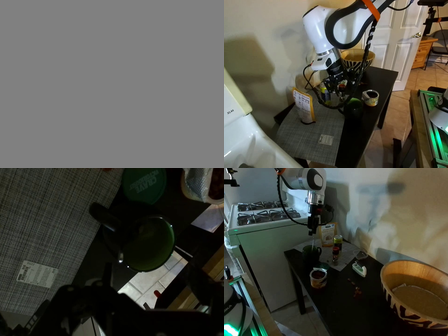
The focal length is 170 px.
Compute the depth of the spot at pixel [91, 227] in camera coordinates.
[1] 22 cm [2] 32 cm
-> [2] 32 cm
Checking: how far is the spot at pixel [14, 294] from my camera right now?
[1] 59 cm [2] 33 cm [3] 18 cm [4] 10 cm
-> [2] 33 cm
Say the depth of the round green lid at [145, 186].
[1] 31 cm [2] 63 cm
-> [1] 31 cm
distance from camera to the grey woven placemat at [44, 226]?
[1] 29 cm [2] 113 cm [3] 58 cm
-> [1] 29 cm
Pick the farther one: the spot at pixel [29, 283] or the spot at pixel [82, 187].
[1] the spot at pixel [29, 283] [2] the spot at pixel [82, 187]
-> [1] the spot at pixel [29, 283]
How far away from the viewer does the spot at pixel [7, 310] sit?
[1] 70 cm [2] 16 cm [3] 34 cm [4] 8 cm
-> [3] 34 cm
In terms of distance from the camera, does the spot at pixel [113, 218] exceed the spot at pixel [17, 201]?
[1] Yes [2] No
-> [2] No
